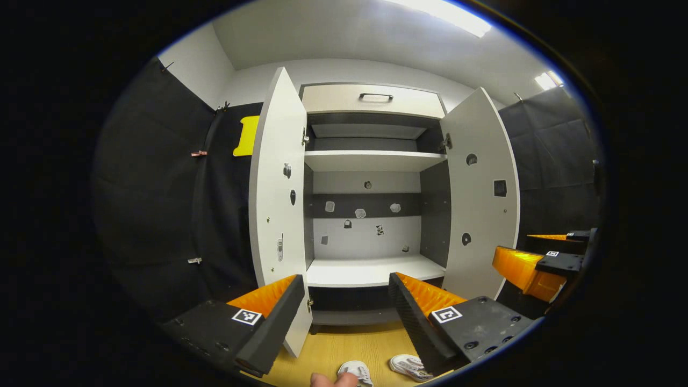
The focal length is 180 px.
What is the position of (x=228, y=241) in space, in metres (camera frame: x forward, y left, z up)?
(0.790, 0.659, -0.301)

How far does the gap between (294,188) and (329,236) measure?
0.396m

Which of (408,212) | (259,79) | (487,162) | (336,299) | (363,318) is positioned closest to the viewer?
(487,162)

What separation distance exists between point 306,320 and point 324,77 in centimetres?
161.6

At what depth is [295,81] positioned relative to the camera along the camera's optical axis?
1.028 metres

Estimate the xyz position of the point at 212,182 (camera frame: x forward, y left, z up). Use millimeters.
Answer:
(820, 804, 85)

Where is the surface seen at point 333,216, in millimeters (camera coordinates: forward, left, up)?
(738, 46, -109)

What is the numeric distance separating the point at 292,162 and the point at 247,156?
0.663 m

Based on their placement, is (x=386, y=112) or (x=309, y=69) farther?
(x=309, y=69)

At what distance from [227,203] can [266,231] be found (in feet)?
2.561

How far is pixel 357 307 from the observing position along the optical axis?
20.95 inches

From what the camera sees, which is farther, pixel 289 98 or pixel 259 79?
pixel 259 79

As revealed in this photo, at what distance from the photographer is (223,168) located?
0.838 metres

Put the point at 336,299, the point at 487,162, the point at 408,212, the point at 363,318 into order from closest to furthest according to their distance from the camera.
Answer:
the point at 487,162 < the point at 363,318 < the point at 336,299 < the point at 408,212

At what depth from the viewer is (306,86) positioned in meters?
0.534

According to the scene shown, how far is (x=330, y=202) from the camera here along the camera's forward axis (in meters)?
0.741

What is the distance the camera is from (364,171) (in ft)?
2.432

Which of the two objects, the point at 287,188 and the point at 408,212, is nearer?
the point at 287,188

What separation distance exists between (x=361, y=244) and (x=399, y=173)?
0.405 metres

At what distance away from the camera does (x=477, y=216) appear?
0.346 metres

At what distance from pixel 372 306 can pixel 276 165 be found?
2.139 feet

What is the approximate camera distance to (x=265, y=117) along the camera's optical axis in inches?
9.24

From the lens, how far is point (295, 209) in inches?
16.45
